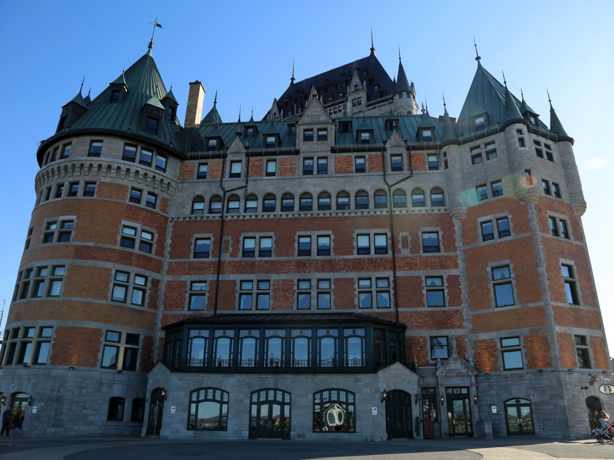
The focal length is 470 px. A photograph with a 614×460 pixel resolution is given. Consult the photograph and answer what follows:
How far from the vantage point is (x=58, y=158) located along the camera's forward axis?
37377 mm

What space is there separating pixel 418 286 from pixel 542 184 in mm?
11887

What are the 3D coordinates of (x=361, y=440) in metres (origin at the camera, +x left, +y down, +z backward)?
(-3.15, 12.29, -27.07)

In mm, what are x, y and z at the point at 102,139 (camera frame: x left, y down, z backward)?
(16213, -7181, -37145)

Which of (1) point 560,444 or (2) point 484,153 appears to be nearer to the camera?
(1) point 560,444

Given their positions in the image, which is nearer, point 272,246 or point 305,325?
point 305,325

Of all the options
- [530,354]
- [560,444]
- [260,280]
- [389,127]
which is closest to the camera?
[560,444]

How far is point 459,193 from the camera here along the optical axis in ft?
118

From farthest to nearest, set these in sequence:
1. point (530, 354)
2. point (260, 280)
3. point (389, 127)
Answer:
point (389, 127) → point (260, 280) → point (530, 354)

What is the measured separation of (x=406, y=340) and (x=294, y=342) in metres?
8.41

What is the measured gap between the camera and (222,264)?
36.5 m

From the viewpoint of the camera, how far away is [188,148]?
138ft

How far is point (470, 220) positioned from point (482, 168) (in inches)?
168

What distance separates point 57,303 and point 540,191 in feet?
114

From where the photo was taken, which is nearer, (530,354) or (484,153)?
(530,354)

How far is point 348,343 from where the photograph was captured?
29688 millimetres

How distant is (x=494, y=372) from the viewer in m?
30.7

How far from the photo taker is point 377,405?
27823 mm

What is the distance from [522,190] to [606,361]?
12.6 metres

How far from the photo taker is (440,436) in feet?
98.7

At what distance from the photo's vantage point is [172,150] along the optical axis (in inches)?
1546

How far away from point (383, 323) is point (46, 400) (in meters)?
22.0

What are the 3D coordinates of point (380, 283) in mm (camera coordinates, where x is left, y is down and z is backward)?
(-5465, 4002, -34559)
